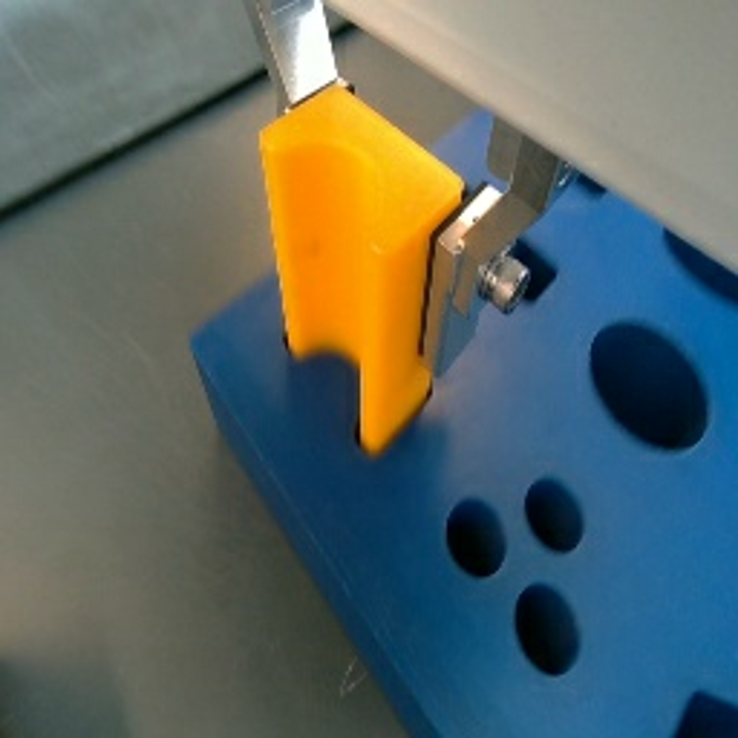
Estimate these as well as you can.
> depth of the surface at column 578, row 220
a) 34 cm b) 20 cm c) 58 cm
b
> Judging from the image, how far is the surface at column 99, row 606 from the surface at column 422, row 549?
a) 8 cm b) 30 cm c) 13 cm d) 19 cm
c
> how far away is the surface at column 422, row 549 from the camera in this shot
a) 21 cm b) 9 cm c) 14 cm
c
